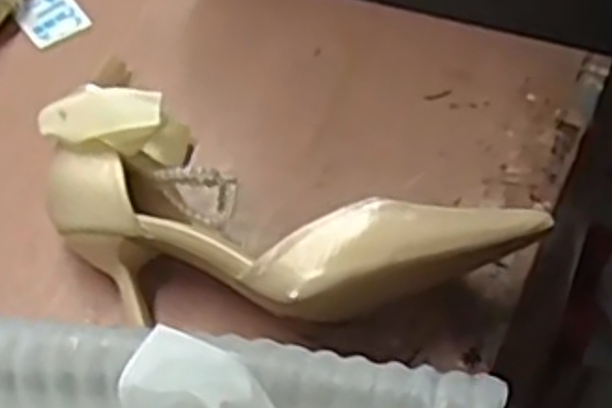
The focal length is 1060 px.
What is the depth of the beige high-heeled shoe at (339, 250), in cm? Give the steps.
Edges: (40, 114), (503, 260)
Physical size parallel to the image plane ≈ 23.9 cm
Size in pixels = √((503 − 40)² + (260 − 114)²) = 485 px
Distance from the camera = focal length × physical size / size in pixels = 1060 × 23.9 / 485 = 52.2 cm
